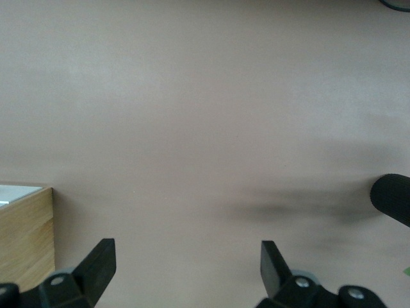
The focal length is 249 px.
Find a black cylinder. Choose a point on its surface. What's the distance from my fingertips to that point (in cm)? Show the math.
Where the fingertips would meet: pixel (190, 245), depth ≈ 16.4 cm
Black cylinder: pixel (392, 198), depth ≈ 52.0 cm
Forward = object depth - fingertip depth = 52.0 - 16.4 = 35.6 cm
Right of the fingertips ≈ 40.4 cm
Down from the fingertips ≈ 3.2 cm
Straight-line distance = √(forward² + right² + down²) = √(35.6² + 40.4² + 3.2²) = 53.9 cm
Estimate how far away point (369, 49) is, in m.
0.54
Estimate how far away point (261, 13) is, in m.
0.52
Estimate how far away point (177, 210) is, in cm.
59.2
